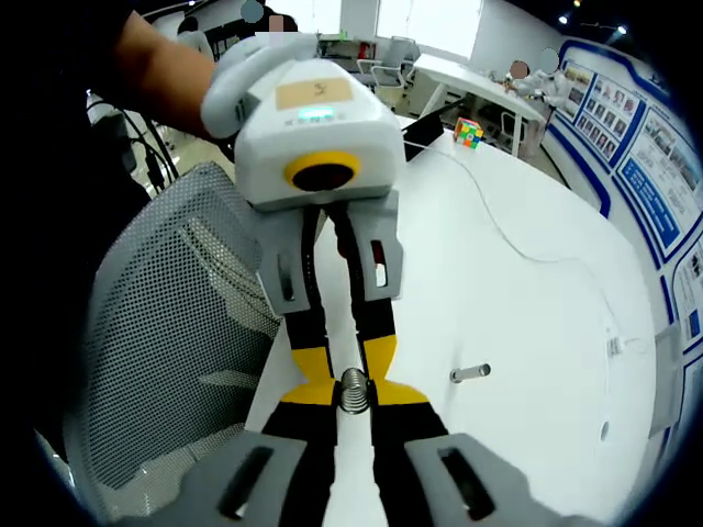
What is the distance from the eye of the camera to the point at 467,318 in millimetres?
249

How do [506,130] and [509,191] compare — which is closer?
[509,191]

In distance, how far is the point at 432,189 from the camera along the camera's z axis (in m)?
0.359

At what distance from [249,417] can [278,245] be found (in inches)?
7.24

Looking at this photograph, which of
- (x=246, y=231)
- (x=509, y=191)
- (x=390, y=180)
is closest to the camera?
(x=390, y=180)

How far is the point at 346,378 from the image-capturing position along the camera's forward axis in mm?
118

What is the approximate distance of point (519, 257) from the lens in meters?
0.302

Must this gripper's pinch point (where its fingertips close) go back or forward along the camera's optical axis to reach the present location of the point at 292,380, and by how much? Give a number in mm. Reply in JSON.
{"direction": "forward", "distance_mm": 80}

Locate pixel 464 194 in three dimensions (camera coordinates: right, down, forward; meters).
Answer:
(0.192, -0.135, 0.361)

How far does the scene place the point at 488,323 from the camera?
0.247 meters

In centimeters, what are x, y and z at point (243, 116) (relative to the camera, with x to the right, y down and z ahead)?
(-4.3, -6.0, 6.7)

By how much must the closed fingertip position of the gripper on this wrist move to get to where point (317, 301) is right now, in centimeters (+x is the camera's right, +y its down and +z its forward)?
(-2.6, -4.4, 0.6)

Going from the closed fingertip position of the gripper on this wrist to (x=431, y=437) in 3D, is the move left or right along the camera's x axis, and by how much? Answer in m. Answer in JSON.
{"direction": "right", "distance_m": 0.019}

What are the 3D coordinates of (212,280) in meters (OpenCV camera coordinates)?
(-0.133, 0.009, 0.187)

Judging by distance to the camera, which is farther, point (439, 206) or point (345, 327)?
point (439, 206)

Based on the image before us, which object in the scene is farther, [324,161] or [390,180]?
[390,180]

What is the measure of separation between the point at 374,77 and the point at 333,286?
8.271 ft

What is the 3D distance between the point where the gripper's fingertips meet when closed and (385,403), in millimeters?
49

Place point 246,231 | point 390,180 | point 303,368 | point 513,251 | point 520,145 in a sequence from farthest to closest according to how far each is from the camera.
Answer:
point 520,145 > point 513,251 > point 246,231 > point 303,368 > point 390,180

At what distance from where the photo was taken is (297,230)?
0.392 ft

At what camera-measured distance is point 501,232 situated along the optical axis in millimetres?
325

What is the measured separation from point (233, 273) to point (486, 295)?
0.297 metres

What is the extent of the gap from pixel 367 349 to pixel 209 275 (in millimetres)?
156

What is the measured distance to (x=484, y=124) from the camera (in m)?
1.691

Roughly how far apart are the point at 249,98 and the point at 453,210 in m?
0.341

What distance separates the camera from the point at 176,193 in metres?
0.132

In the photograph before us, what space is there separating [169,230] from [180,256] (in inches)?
1.02
